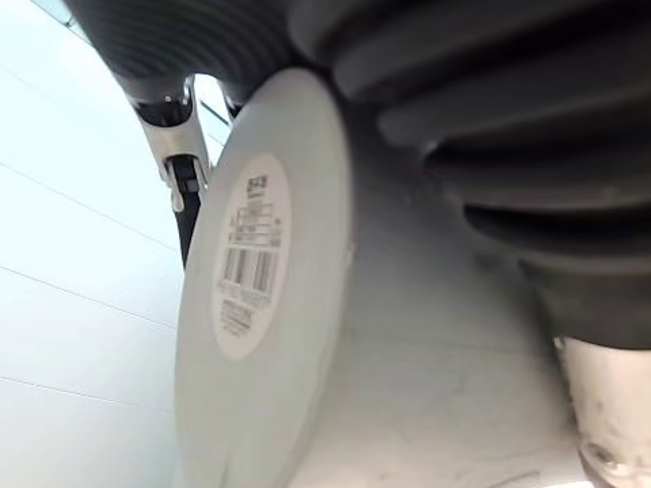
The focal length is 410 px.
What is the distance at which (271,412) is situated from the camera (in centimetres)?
7.1

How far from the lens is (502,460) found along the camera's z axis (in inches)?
3.13

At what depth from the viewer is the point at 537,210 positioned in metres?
0.06

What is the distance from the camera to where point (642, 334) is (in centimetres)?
6.2

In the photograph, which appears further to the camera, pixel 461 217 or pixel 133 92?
pixel 133 92

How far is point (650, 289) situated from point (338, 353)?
0.05 m

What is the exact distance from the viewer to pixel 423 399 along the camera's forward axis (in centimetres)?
6.8

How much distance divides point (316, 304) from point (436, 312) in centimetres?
2.0

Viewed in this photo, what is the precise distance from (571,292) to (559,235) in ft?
0.04

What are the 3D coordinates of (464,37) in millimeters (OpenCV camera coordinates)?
(16, -24, 47)

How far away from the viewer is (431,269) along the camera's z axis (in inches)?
2.68

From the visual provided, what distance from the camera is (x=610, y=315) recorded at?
63mm

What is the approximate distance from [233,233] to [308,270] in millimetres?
29

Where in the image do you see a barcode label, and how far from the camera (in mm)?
[246,252], 85 mm

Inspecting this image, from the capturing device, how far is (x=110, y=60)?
92 mm

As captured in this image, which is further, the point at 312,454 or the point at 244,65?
the point at 244,65

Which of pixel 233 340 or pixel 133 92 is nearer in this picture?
pixel 233 340

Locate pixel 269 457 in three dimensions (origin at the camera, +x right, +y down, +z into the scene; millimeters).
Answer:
(-9, 35, 68)
